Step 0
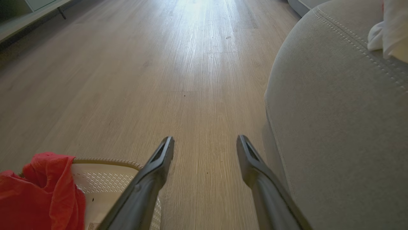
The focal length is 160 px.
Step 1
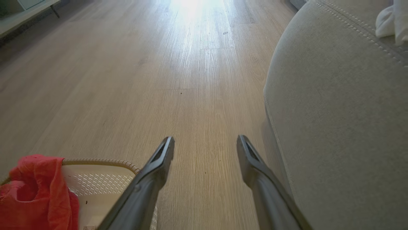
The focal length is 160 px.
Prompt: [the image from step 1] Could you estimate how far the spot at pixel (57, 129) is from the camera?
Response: Approximately 53.8 centimetres.

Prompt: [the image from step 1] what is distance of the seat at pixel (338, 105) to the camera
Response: Estimated at 17.8 centimetres.

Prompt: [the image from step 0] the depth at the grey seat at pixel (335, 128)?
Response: The grey seat at pixel (335, 128) sits about 18.9 centimetres away.

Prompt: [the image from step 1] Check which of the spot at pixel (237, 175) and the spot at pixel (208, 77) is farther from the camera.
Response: My answer is the spot at pixel (208, 77).

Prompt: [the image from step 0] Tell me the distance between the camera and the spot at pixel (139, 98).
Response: About 63.5 centimetres.

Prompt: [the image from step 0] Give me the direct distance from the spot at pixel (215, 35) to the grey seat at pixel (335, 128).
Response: About 91.4 centimetres apart.

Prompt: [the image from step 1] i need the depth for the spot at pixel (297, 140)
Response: 25.6 centimetres.

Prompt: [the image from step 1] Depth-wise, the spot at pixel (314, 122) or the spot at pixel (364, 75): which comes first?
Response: I'd say the spot at pixel (364, 75).

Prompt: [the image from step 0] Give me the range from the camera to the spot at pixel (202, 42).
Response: Around 90.9 centimetres.

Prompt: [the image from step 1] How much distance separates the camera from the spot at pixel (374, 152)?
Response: 13.7 centimetres, roughly.

